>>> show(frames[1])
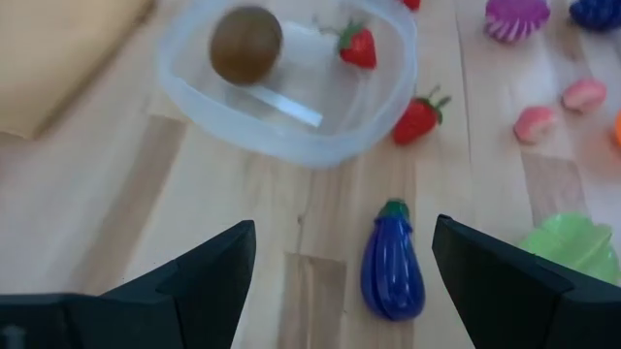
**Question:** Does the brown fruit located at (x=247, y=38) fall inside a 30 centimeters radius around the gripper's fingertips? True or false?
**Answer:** true

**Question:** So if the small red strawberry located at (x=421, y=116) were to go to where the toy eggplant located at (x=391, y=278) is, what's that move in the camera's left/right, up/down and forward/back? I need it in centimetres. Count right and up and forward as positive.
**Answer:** [-3.7, -9.8, -5.9]

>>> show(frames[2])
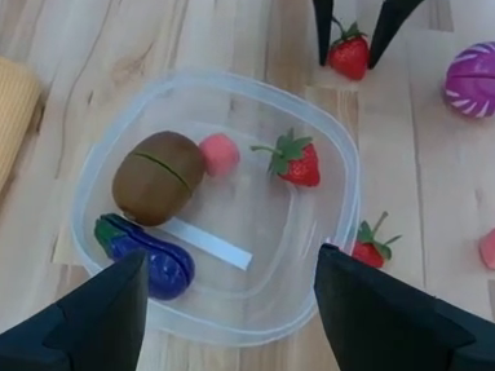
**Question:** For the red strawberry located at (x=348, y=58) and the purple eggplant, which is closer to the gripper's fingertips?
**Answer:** purple eggplant

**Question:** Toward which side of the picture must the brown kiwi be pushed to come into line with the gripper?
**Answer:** right

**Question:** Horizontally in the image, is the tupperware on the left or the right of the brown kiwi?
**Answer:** right

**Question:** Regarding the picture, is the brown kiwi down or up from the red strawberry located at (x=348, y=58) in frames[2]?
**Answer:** down

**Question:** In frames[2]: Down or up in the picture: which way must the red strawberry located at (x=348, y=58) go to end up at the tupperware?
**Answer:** down

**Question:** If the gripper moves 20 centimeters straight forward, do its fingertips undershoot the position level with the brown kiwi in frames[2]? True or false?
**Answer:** false

